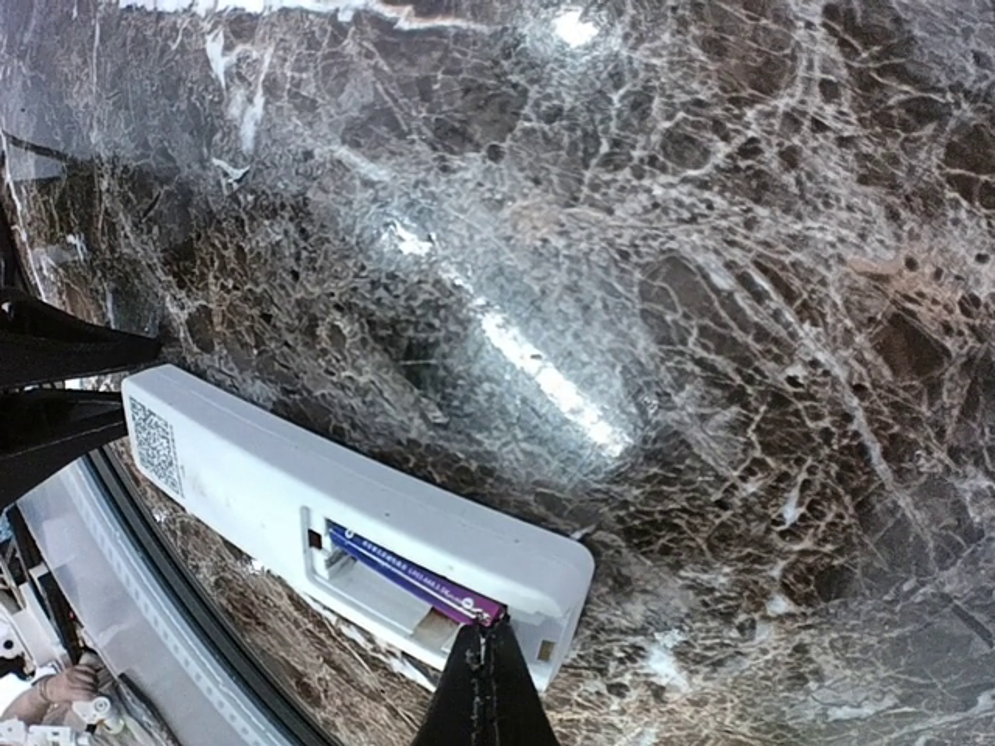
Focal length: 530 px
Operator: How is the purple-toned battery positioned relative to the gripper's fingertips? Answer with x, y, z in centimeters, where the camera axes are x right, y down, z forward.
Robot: [-0.6, -0.8, 0.4]
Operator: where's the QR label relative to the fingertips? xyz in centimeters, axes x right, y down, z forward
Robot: [-10.1, -3.5, 4.5]
